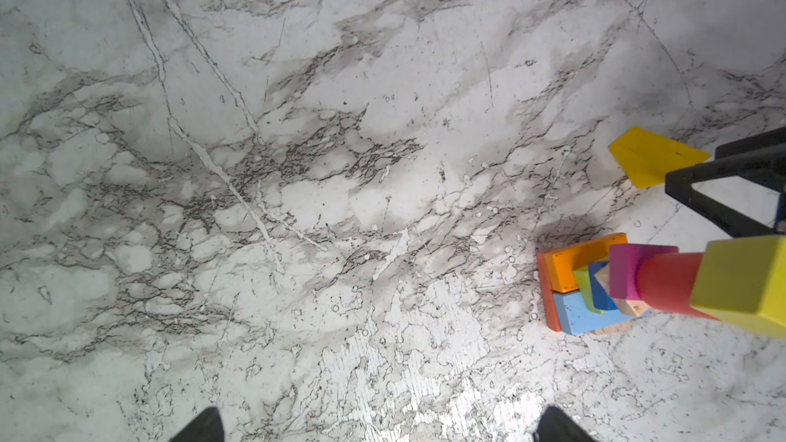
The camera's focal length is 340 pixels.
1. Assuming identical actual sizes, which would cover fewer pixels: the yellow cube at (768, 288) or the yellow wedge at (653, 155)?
the yellow wedge
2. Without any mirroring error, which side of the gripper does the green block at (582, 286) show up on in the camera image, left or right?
right
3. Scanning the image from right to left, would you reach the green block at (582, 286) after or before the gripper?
before
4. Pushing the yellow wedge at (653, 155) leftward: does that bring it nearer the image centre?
yes
